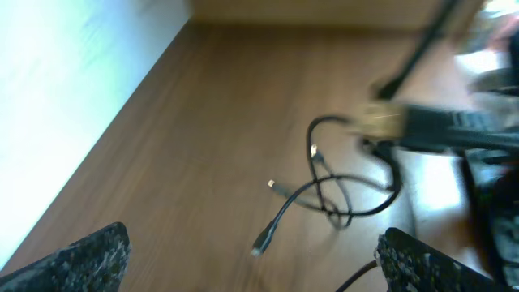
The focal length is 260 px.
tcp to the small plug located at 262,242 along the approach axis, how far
The remaining forward travel before the fingers are even with the small plug located at 262,242 is 235 millimeters.
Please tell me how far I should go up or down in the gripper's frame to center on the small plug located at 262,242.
The TCP, moving up or down in the gripper's frame to center on the small plug located at 262,242, needs to go 246 millimeters down.
